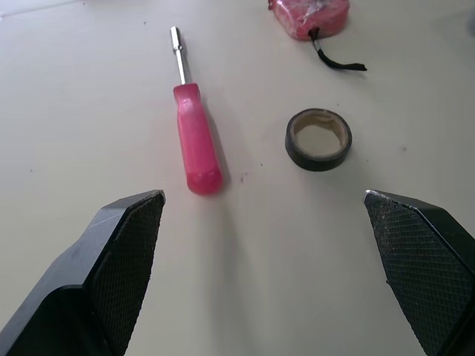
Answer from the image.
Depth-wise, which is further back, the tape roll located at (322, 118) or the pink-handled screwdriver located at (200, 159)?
the tape roll
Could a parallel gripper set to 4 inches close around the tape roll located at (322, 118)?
yes
